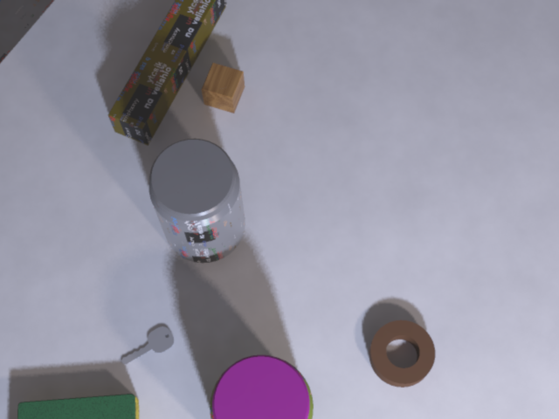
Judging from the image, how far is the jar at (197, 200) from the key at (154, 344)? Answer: Straight line: 6.7 in.
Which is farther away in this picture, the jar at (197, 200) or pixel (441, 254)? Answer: Pixel (441, 254) is the more distant one.
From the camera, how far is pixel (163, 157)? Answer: 30.6 in or so.
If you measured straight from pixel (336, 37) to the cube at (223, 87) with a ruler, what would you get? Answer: That's roughly 6.1 in.
